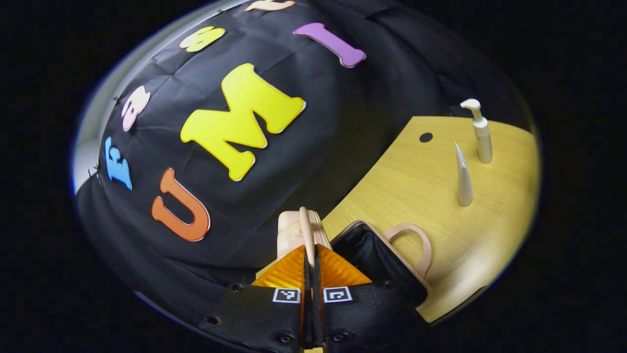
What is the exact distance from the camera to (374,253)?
29.3cm

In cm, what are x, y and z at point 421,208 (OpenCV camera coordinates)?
(26.7, 8.3, 31.0)

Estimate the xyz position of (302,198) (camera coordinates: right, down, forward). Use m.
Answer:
(-0.032, 0.073, 0.481)

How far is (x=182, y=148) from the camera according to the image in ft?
1.181

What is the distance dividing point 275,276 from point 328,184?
1.374 feet

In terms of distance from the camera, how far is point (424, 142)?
0.420m

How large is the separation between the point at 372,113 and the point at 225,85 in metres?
0.480

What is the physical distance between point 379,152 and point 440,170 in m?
0.228

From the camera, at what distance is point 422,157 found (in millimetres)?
398

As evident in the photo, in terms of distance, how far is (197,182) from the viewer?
39.9cm

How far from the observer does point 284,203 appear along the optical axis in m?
0.472

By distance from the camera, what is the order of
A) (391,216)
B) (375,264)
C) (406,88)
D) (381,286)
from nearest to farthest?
1. (381,286)
2. (375,264)
3. (391,216)
4. (406,88)

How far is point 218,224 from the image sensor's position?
0.450 metres

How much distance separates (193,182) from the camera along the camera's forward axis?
1.299 ft

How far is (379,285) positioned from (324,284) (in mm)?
33

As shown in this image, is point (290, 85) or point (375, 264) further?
point (290, 85)

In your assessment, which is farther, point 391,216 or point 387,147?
point 387,147
